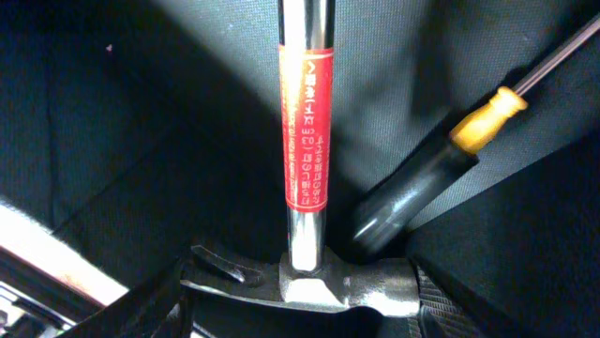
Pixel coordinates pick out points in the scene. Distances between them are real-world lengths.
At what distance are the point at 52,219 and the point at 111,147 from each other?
3.3cm

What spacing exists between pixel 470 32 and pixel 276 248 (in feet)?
0.360

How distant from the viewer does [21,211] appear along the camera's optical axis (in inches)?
3.22

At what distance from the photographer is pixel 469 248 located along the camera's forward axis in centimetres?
11.4

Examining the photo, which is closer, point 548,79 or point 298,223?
point 298,223

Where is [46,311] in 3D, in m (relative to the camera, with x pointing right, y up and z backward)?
(-0.224, -0.128, -0.270)

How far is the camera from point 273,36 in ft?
0.384

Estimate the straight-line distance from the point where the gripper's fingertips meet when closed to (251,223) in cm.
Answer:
4.3

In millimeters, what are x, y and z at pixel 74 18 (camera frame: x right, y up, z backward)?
(-96, 64, -130)

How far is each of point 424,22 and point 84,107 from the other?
126 millimetres

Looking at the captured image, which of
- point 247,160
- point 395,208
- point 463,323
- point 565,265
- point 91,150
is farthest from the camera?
point 247,160

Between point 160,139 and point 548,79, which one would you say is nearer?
point 548,79

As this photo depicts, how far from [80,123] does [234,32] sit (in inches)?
2.59

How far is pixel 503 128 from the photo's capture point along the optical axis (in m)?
0.114

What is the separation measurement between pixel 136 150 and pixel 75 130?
0.020 metres

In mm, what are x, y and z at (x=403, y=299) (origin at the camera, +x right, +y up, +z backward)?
(29, -36, -83)

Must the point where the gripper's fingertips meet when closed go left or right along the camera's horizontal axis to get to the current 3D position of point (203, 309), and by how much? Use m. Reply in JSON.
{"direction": "left", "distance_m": 0.030}

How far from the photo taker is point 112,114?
0.118 meters

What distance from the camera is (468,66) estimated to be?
10.7 cm

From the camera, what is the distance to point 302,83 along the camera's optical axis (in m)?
0.061

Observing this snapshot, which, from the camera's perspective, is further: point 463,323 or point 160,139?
point 160,139

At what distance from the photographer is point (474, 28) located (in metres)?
0.101

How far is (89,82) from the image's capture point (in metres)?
0.120

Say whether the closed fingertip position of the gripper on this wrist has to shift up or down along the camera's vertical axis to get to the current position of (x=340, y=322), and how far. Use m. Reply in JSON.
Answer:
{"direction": "down", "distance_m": 0.031}

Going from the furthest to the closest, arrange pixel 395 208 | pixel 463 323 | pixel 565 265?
pixel 395 208 → pixel 565 265 → pixel 463 323

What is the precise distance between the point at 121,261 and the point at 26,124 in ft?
0.174

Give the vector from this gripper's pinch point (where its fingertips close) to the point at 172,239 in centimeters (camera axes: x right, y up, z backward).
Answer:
(-4.3, 1.0, -1.0)
